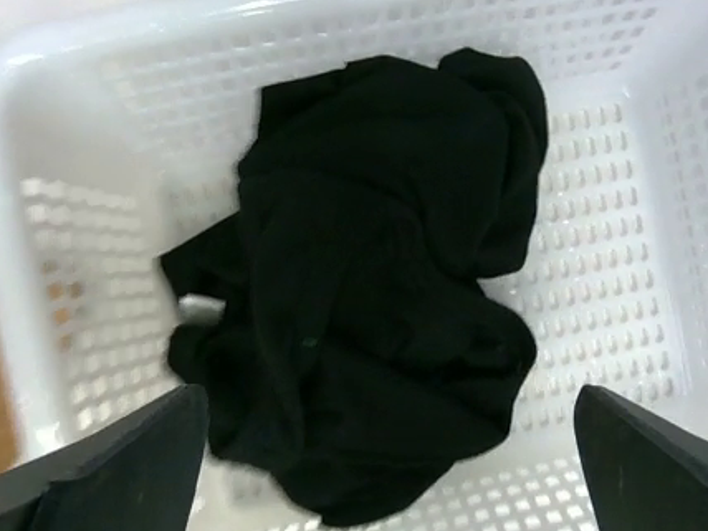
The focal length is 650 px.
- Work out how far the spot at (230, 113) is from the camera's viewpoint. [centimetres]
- 31.5 cm
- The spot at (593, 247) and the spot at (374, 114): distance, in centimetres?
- 15.6 cm
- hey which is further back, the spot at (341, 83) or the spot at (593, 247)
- The spot at (593, 247)
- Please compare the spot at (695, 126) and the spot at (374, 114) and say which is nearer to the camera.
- The spot at (374, 114)
